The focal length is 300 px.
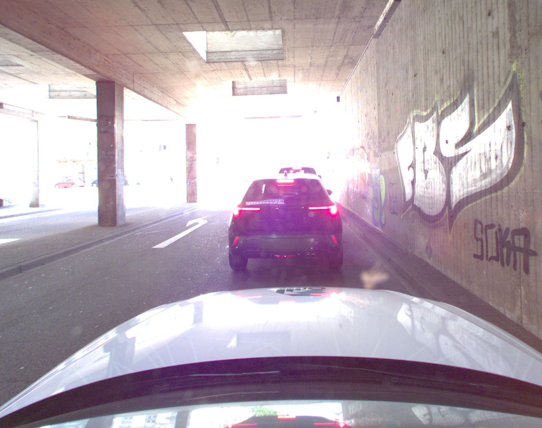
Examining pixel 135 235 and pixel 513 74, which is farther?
pixel 135 235

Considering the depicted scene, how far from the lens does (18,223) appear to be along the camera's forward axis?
38.7ft

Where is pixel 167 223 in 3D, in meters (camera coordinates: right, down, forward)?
(-3.15, 0.23, 9.85)

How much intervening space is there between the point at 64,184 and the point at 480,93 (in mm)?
54892

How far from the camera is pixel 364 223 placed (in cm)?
837

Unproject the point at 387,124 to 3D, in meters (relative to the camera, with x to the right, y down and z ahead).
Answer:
(2.58, -1.95, 6.29)

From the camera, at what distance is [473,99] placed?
3097mm

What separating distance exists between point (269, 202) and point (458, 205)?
2517 millimetres

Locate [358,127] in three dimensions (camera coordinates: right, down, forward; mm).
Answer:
(2816, -2726, 9249)

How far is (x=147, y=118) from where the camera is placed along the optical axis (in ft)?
56.3

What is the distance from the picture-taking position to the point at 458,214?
365 centimetres

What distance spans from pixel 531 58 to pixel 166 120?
1804cm

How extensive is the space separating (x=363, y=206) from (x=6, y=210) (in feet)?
55.2

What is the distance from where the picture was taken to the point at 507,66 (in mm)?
2557

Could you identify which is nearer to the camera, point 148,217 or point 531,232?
point 531,232

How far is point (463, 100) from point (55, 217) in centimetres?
1428

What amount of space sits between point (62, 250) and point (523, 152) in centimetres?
746

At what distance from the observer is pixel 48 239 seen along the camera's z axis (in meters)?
7.48

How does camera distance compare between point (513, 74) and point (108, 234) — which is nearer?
point (513, 74)

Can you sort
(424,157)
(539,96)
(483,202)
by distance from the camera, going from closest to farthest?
(539,96), (483,202), (424,157)

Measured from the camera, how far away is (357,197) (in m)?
9.92

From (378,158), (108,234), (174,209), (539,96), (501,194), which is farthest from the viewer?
(174,209)

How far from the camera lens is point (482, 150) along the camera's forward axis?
307 centimetres
